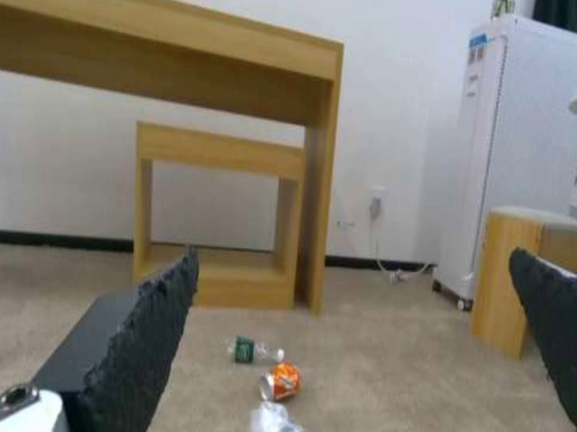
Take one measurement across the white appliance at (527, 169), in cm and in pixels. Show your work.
Real size ≈ 58.8 cm
Edge pixels: (454, 154), (574, 179)
Size in pixels = √((574 − 454)² + (179 − 154)²) = 123 px
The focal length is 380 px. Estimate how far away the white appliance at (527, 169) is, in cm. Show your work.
Distance from the camera = focal length × real size ÷ size in pixels = 380 × 58.8 ÷ 123 = 181.7 cm
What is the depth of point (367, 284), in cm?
199.7
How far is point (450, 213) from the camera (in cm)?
197.0
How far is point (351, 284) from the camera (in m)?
1.955
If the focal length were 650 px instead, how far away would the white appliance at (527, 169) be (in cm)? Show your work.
Distance from the camera = focal length × real size ÷ size in pixels = 650 × 58.8 ÷ 123 = 310.7 cm
